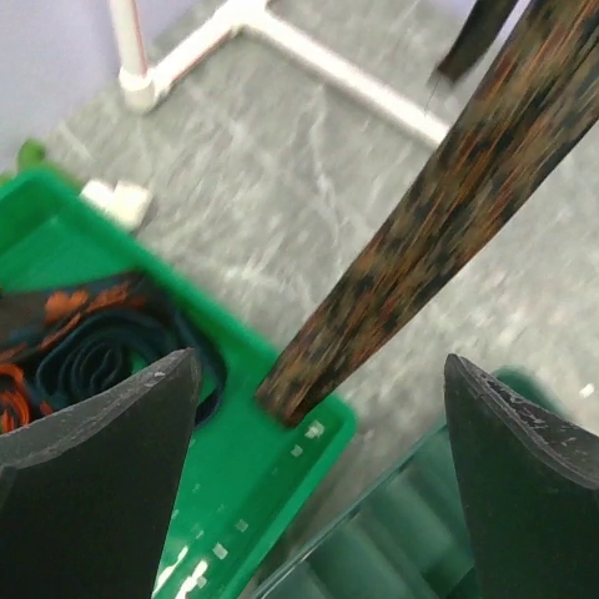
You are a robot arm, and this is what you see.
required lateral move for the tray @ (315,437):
Left
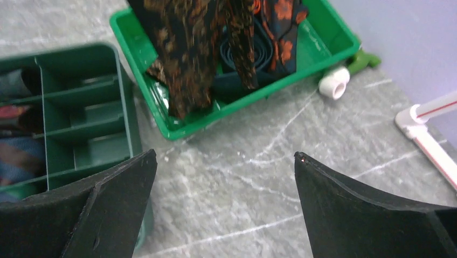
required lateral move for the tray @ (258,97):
Right
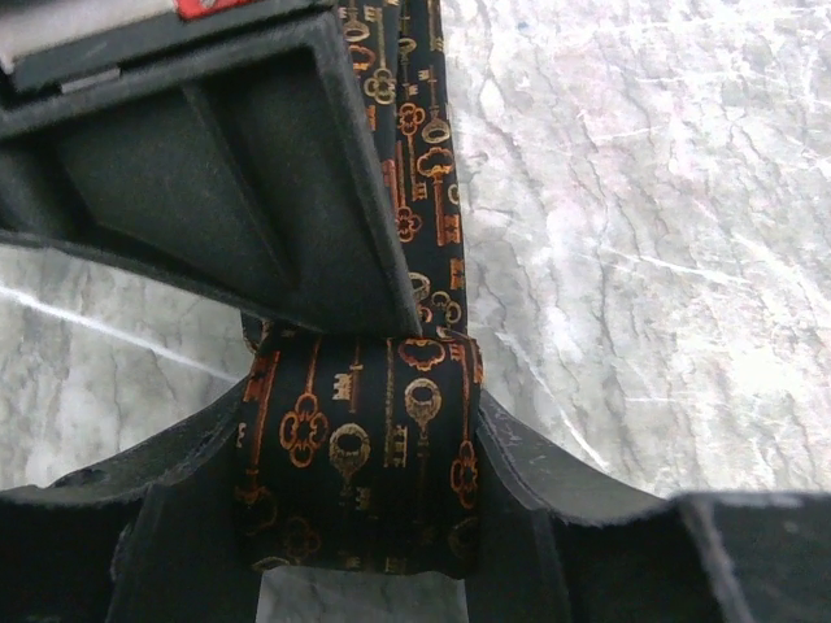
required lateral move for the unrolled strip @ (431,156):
Right
